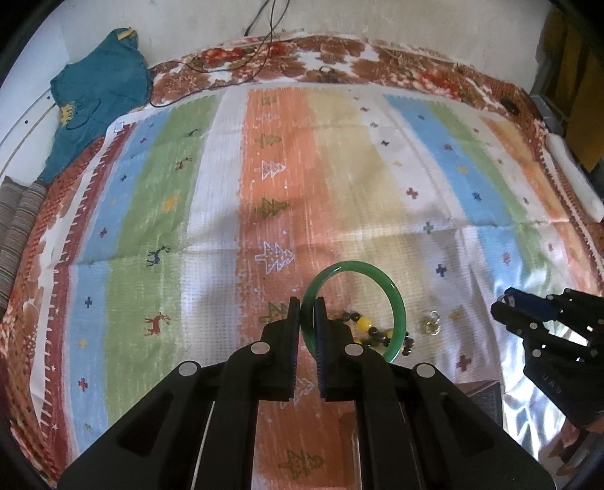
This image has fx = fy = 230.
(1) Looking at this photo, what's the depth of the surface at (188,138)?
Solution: About 34.2cm from the camera.
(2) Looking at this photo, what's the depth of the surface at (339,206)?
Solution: About 28.0cm from the camera.
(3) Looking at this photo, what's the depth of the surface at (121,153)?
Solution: About 34.2cm from the camera.
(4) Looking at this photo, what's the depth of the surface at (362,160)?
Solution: About 32.0cm from the camera.
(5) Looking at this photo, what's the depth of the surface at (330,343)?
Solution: About 8.1cm from the camera.
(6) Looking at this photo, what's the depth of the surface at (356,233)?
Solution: About 26.3cm from the camera.
